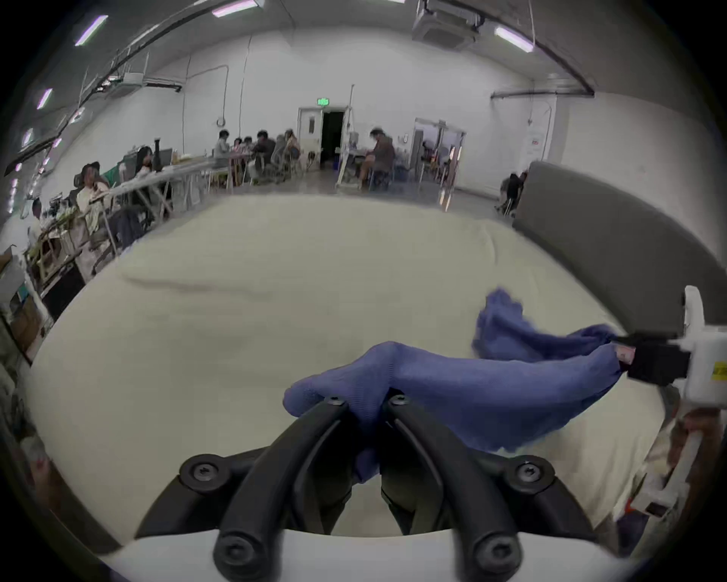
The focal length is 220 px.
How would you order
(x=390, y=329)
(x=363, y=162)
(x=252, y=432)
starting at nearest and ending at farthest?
1. (x=252, y=432)
2. (x=390, y=329)
3. (x=363, y=162)

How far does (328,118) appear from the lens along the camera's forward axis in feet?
16.451

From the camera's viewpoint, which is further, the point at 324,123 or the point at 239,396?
the point at 324,123

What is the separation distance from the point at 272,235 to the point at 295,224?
121 millimetres

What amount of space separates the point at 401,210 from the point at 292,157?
4.509 m

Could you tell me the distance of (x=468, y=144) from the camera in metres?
5.432

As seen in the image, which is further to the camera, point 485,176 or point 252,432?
point 485,176

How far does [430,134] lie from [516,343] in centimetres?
729.9

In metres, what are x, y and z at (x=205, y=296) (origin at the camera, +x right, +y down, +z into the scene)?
(-0.326, 0.010, 0.369)

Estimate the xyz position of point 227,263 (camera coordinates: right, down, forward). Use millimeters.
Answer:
(-345, -71, 476)

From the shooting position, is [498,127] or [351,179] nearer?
[351,179]

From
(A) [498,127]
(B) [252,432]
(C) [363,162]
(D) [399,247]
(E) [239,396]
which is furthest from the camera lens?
(A) [498,127]

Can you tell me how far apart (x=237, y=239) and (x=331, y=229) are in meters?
0.314

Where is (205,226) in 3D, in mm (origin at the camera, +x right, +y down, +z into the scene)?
(-616, -252, 667)

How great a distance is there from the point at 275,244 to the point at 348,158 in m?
4.033

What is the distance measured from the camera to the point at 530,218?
3.307ft

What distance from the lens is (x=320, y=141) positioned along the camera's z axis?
5415 mm

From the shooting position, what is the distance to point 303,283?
44.5 cm

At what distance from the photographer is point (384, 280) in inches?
19.03

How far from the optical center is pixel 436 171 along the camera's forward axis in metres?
6.081

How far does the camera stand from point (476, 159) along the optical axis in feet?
18.703

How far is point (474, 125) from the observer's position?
5.003 meters

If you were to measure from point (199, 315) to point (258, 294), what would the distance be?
126mm
